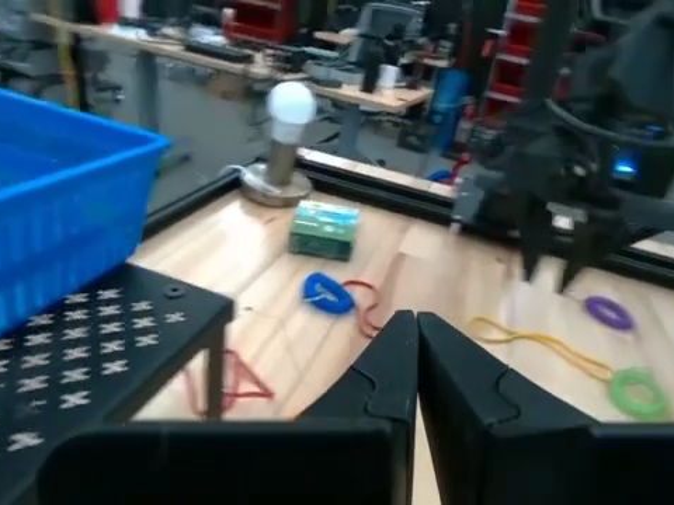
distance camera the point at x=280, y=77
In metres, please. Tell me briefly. Approximately 1.906 metres.
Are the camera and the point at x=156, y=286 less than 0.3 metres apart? Yes
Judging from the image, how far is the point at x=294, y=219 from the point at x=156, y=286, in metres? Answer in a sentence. The distance is about 0.335 metres.
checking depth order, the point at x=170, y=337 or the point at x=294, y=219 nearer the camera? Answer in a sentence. The point at x=170, y=337 is closer.
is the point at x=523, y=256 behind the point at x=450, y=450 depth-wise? Yes
